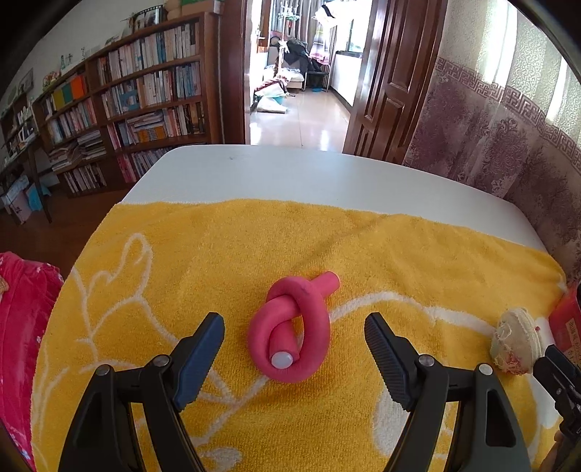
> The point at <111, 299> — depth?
13.3 centimeters
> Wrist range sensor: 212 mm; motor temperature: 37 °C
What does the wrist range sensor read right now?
212 mm
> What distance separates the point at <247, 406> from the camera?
10.5 centimeters
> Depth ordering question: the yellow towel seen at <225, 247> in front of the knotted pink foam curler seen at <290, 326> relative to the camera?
No
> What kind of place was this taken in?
It looks like a room in a home, with full bookshelves and an open doorway.
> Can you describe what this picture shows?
A twisted pink object lies on a yellow cloth over a white table, with black gripper fingers in the foreground and bookshelves, a doorway and a curtain behind.
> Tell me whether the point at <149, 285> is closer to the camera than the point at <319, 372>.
No
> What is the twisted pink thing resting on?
It is resting on a yellow cloth with pale line patterns.
